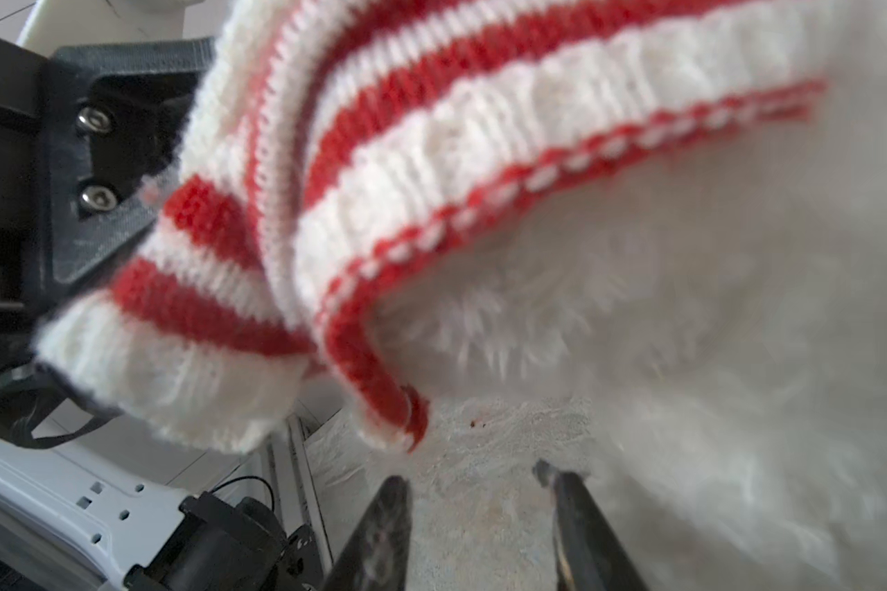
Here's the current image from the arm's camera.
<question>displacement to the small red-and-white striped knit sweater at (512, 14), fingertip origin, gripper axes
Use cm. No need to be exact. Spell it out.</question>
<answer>Right: zero centimetres, up: eight centimetres, back: one centimetre</answer>
